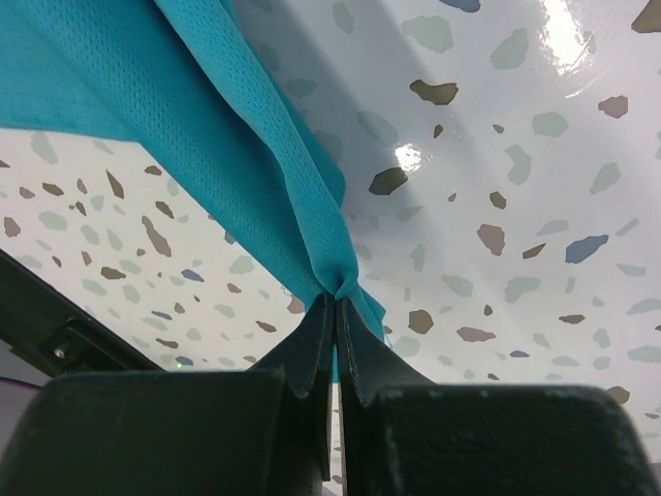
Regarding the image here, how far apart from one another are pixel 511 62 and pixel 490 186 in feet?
0.18

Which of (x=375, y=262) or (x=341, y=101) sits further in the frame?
(x=375, y=262)

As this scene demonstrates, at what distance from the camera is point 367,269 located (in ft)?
0.78

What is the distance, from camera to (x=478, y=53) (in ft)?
0.52

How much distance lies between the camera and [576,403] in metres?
0.03

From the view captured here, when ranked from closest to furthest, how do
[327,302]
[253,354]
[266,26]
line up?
1. [327,302]
2. [266,26]
3. [253,354]

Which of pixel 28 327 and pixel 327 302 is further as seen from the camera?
pixel 28 327

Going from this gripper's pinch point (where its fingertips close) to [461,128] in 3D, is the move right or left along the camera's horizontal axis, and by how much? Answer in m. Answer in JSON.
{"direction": "right", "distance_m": 0.055}

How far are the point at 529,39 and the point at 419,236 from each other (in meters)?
0.10

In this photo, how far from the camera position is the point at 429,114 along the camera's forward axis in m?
0.18

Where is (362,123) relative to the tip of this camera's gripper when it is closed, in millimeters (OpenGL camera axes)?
(12, 78, -36)

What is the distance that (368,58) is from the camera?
0.17 m

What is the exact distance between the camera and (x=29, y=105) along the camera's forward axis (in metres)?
0.21

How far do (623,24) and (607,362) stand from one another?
0.617 feet

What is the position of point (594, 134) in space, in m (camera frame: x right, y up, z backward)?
(0.107, 0.050, -0.167)

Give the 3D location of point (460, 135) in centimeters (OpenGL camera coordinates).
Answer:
(5.4, 5.2, -17.9)

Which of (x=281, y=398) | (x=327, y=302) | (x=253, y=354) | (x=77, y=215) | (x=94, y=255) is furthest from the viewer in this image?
(x=253, y=354)

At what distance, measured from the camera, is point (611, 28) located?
0.14 m

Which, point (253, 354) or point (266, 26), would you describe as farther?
point (253, 354)

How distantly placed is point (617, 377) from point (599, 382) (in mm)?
11

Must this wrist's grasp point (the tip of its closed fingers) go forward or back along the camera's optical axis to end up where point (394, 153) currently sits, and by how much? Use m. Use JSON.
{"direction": "forward", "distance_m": 0.041}

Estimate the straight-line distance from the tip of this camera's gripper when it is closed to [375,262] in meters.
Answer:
0.09

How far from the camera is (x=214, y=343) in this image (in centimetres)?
31.3

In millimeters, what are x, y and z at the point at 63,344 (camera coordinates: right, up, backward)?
(-228, -75, -332)

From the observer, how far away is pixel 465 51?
15.9 centimetres

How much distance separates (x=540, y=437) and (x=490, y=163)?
17.2 centimetres

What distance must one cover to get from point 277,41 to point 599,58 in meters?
0.13
